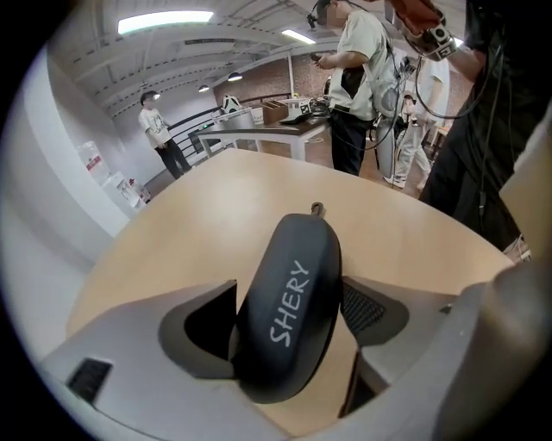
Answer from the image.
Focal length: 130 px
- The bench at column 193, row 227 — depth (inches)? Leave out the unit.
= 9.2
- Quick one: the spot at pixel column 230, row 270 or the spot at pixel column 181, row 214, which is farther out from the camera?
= spot at pixel column 181, row 214
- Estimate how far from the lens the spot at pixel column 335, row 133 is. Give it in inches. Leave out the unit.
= 26.2
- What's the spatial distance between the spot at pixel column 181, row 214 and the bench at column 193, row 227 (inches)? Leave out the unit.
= 2.7
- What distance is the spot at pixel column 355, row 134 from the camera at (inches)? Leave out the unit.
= 24.1
